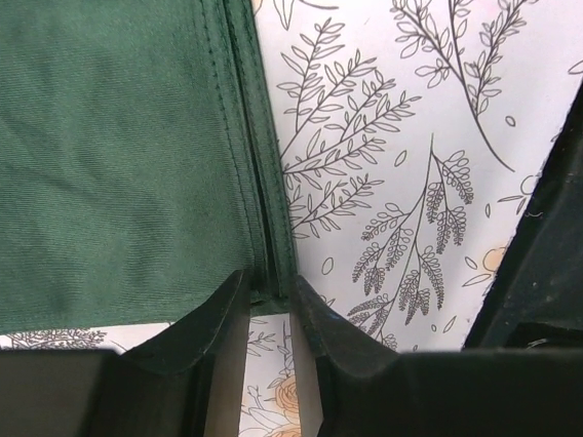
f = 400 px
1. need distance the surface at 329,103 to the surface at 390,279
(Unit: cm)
Around 7.0 cm.
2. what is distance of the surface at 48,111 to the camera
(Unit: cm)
Looks like 12.7 cm.
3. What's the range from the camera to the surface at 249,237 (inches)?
It's roughly 5.7 in from the lens.
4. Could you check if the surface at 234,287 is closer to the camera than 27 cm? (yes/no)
Yes
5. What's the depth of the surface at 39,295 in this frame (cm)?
The depth is 15.9 cm.
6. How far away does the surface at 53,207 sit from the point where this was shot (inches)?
5.6 in.
